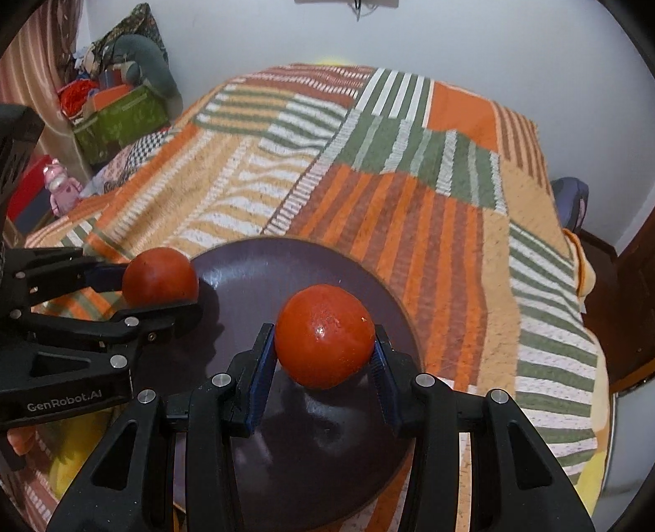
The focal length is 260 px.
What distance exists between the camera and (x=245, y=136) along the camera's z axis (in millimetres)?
277

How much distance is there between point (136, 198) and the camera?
0.698ft

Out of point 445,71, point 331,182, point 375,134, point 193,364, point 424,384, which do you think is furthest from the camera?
point 445,71

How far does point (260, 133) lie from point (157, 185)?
137 mm

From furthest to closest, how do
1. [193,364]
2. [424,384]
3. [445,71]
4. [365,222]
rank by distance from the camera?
[445,71], [365,222], [193,364], [424,384]

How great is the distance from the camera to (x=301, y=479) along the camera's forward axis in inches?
3.98

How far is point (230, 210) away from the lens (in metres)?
0.22

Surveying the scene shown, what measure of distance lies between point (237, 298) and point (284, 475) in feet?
0.39

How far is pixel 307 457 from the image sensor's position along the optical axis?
0.363ft

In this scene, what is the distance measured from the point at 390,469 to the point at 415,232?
0.592 feet

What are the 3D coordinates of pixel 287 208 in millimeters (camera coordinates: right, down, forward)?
(-36, -51, 224)

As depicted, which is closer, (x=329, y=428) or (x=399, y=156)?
(x=329, y=428)

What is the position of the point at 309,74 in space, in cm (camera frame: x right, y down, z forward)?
(-2.7, -30.7, 32.7)

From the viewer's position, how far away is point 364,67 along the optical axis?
14.17 inches

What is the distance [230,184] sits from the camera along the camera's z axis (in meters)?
0.26

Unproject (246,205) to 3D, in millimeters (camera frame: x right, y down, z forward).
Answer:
(-74, -55, 223)

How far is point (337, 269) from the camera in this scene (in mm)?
169

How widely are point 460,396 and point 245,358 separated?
0.08 metres

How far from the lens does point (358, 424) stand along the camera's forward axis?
11.9 centimetres

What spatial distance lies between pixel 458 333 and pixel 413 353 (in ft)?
0.16

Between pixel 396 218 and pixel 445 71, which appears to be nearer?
pixel 396 218

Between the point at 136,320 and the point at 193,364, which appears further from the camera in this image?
the point at 193,364

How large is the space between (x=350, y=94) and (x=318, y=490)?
0.43 m
